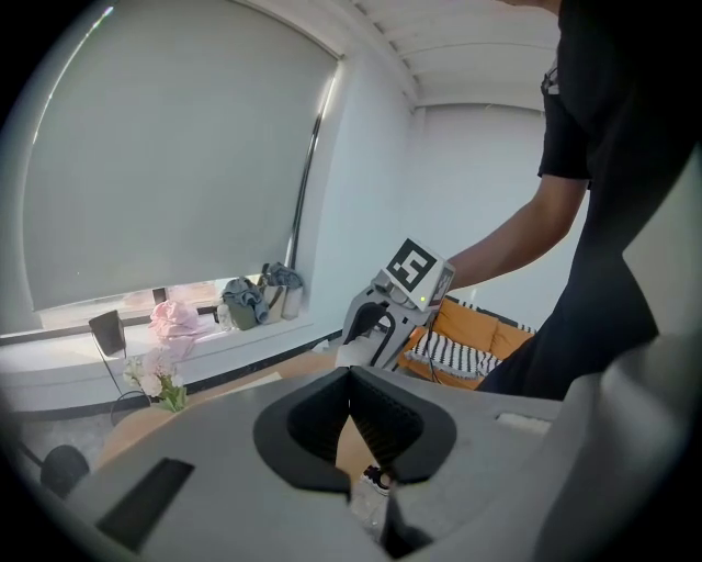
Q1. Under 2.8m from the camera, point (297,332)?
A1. yes

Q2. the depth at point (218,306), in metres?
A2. 0.792m

